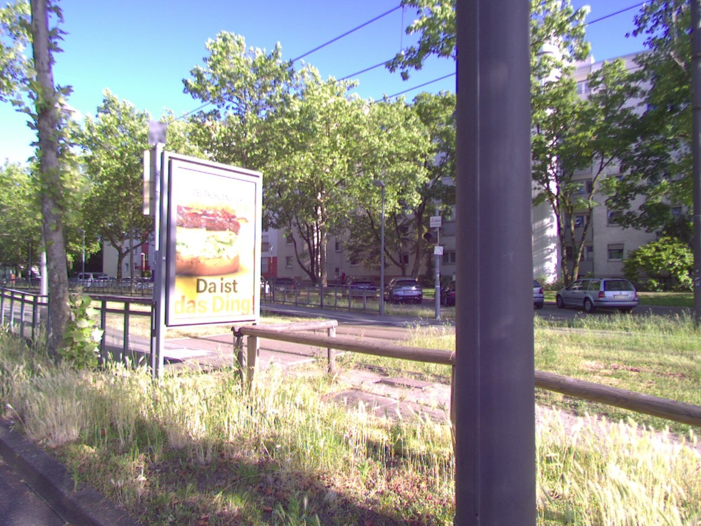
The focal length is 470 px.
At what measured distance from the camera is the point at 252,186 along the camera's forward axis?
20.2 feet

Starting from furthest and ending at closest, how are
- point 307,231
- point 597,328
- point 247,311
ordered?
point 307,231 → point 597,328 → point 247,311

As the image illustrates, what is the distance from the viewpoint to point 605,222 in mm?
39660

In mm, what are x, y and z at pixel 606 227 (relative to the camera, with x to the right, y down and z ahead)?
(20701, -2767, 39612)

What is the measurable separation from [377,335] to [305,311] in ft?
22.2

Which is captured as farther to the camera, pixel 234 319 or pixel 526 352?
pixel 526 352

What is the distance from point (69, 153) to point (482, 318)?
479 inches

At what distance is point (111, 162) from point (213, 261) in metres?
26.5

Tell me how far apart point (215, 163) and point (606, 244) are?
4061 centimetres

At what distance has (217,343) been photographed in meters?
9.43

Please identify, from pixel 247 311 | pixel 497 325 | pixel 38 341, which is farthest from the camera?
pixel 497 325

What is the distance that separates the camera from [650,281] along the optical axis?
1323 inches

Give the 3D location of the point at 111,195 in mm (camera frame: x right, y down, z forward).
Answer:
(-19654, -5365, 37485)

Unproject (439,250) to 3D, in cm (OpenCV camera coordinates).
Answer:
(873, -126, 4734)

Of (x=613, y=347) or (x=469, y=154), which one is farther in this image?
(x=613, y=347)

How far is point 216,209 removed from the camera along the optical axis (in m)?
5.70

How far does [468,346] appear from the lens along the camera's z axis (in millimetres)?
8728

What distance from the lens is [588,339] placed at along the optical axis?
33.6 feet

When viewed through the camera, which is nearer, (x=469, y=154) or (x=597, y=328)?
(x=469, y=154)

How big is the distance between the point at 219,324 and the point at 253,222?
4.50 ft

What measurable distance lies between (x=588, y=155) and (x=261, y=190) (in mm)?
35410

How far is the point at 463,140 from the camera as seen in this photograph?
2.15 m

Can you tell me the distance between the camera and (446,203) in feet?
132
